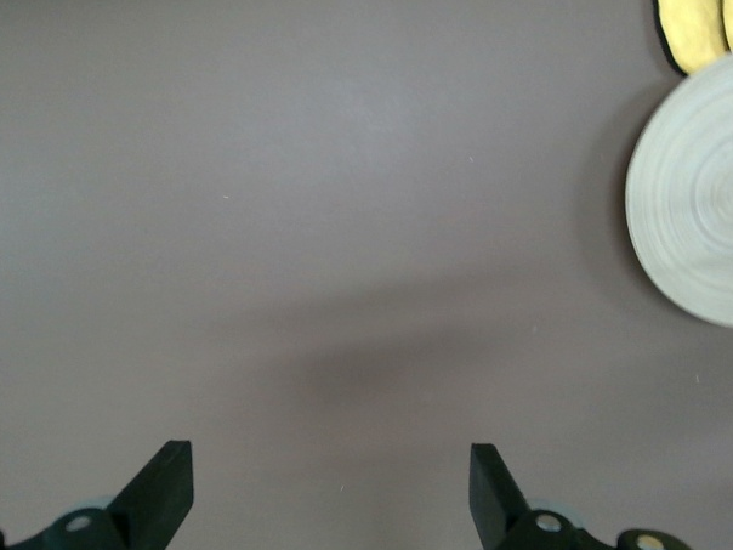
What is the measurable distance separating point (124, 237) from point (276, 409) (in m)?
0.272

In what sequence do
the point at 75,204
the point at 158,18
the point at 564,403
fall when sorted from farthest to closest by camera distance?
the point at 564,403
the point at 75,204
the point at 158,18

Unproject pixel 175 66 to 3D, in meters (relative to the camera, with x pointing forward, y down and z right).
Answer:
(0.510, -0.229, -0.209)

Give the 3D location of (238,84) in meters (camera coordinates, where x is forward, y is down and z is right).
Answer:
(0.513, -0.209, -0.141)

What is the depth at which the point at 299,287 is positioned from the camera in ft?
1.800

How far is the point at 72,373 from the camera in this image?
571 mm

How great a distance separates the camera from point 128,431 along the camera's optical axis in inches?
22.94

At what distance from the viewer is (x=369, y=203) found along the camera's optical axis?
533mm

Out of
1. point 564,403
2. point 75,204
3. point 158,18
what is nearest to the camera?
point 158,18

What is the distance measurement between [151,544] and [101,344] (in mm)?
515

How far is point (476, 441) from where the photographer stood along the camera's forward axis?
582 millimetres

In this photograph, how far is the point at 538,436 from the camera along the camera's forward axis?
58.1 centimetres

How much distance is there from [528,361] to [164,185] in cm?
47.3

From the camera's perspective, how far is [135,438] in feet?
1.918

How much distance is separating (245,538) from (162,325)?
30.0 cm

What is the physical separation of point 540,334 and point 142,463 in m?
0.520

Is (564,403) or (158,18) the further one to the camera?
(564,403)

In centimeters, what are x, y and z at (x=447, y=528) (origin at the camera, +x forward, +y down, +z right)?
(60.4, 32.7, 10.4)

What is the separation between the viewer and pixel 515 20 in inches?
19.70

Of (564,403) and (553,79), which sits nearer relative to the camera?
(553,79)

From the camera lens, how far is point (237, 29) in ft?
1.651

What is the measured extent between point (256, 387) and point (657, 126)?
533mm

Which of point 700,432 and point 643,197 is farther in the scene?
point 700,432
